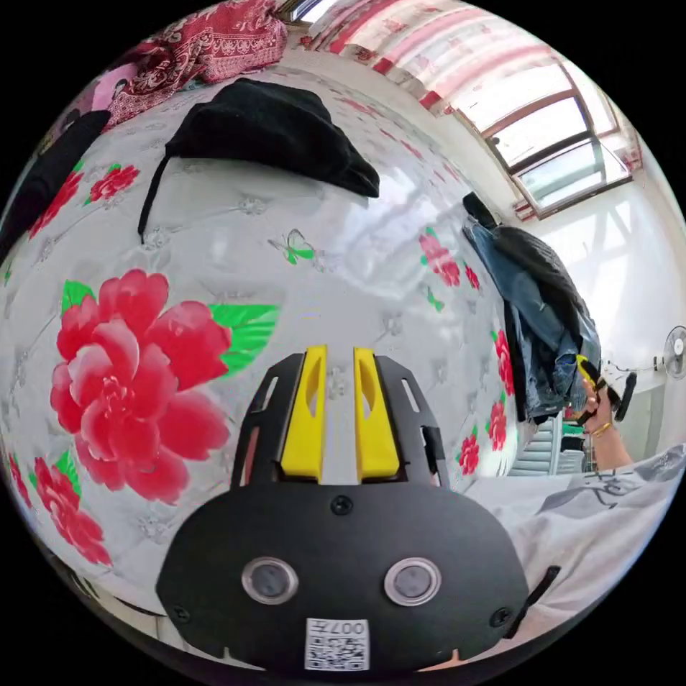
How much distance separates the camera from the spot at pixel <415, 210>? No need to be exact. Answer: 40 cm.
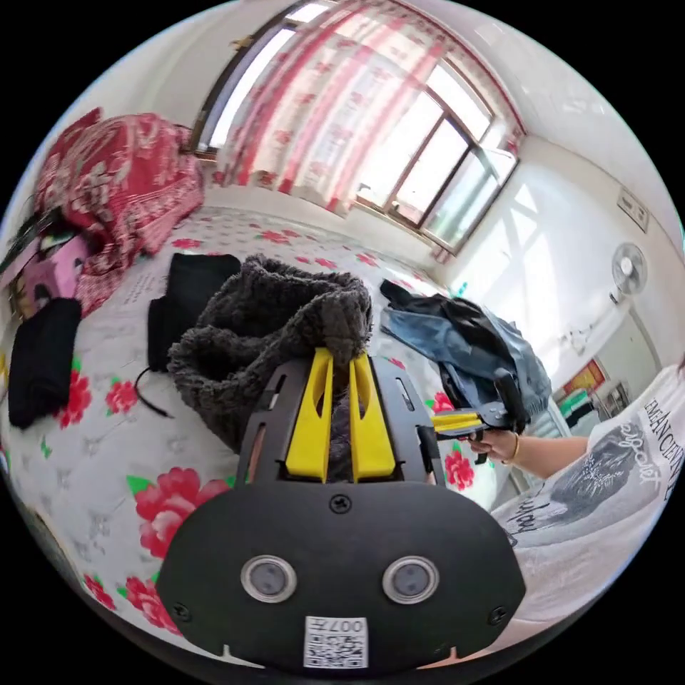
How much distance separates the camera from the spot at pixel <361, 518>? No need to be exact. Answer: 4 cm.
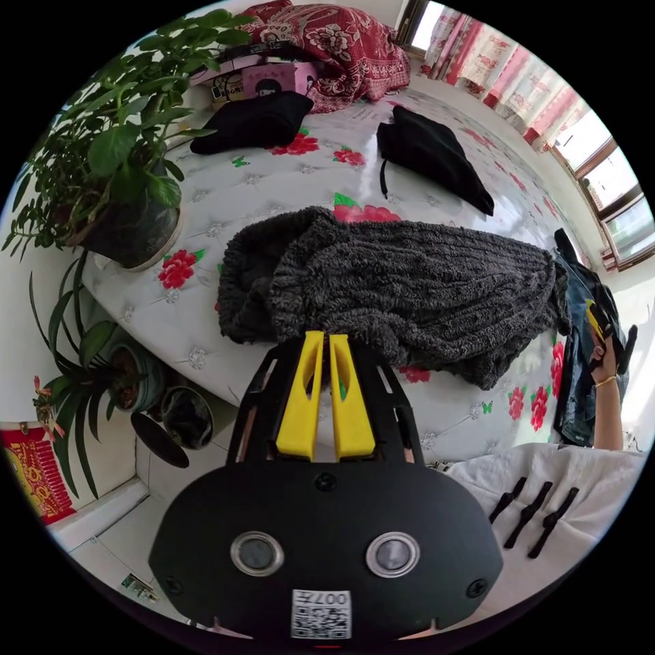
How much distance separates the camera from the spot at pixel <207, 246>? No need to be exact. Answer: 27 cm.
